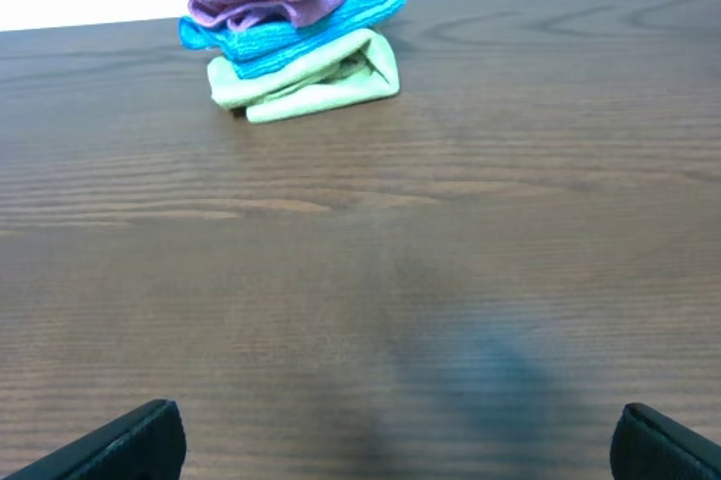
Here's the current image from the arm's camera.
Query: Should you shift left or right to be lined up with the green terry cloth at (346, 74)?
Result: left
Query: In the gripper's own coordinates, how far up or down is the green terry cloth at (346, 74) from its approach axis?
Result: 4.0 cm up
